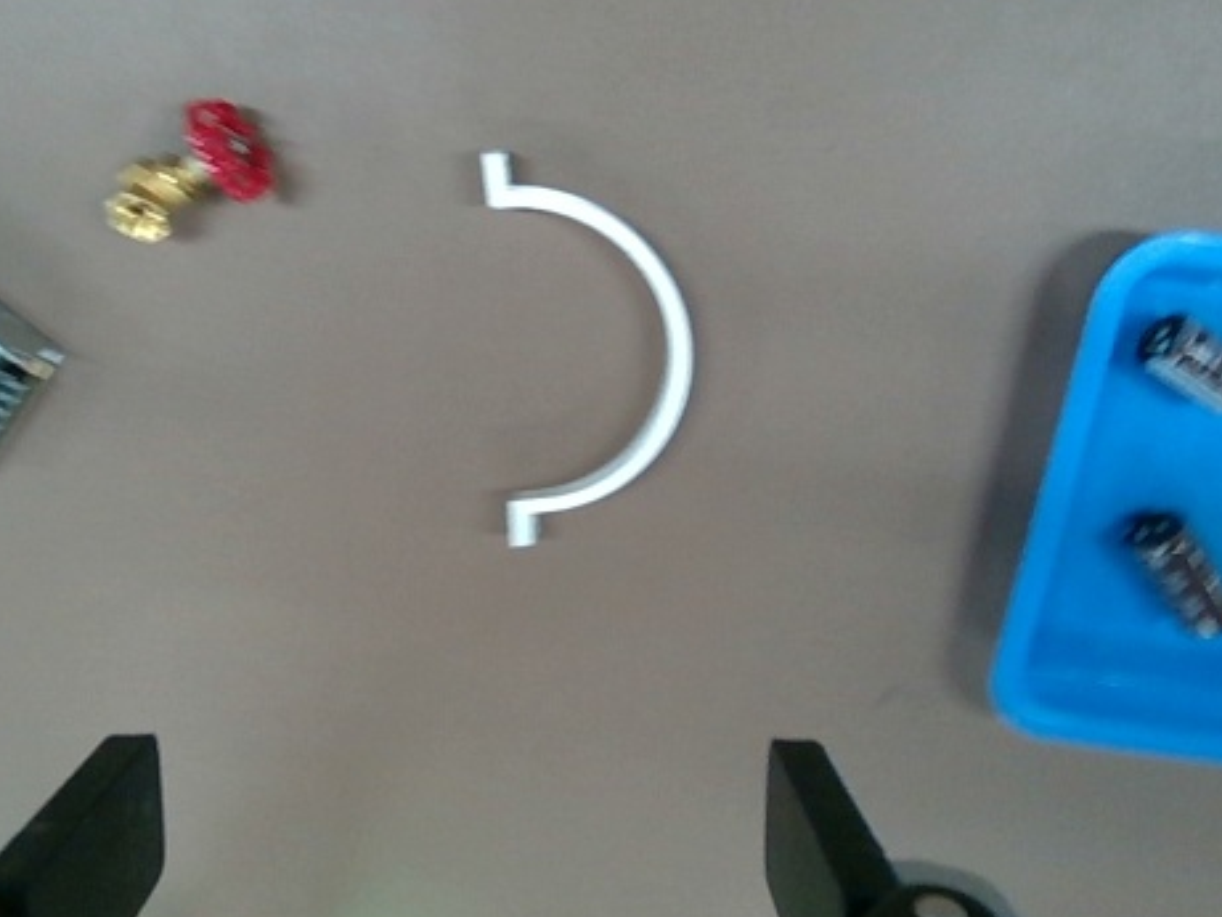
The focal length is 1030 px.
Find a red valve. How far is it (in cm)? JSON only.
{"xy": [221, 136], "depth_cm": 46.6}
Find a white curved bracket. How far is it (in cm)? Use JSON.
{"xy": [504, 194], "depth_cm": 48.4}
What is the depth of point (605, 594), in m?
0.560
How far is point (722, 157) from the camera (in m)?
0.494
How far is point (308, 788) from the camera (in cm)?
60.7
